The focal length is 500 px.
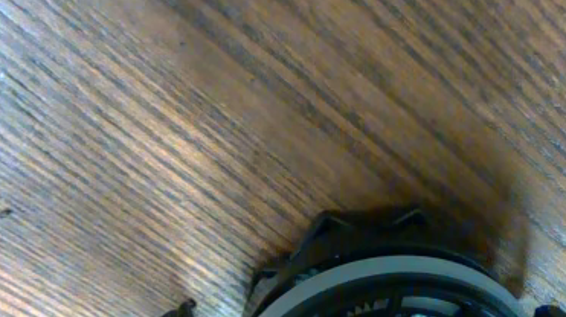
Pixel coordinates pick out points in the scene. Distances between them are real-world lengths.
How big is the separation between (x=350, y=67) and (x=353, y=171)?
1.9 cm

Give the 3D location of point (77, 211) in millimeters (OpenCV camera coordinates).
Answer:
(-35, 9, 94)

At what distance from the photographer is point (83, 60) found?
85 mm

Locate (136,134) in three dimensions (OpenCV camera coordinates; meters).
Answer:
(-0.024, -0.004, 0.088)

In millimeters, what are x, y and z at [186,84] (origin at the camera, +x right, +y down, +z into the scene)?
(-15, -12, 85)

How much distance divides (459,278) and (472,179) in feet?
0.073

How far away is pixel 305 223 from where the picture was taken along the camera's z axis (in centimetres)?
9.2

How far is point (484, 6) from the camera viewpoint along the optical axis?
77 mm

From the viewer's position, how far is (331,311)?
7.3 centimetres

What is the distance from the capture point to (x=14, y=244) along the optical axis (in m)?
0.097

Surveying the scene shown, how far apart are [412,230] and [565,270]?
3.6cm

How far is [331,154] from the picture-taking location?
0.287 ft

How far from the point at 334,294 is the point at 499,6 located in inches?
2.10

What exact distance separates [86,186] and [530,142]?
79 millimetres

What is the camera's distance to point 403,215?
9.0 cm

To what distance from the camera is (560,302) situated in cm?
9.6

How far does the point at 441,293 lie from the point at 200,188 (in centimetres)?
4.5

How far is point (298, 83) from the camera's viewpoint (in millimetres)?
83
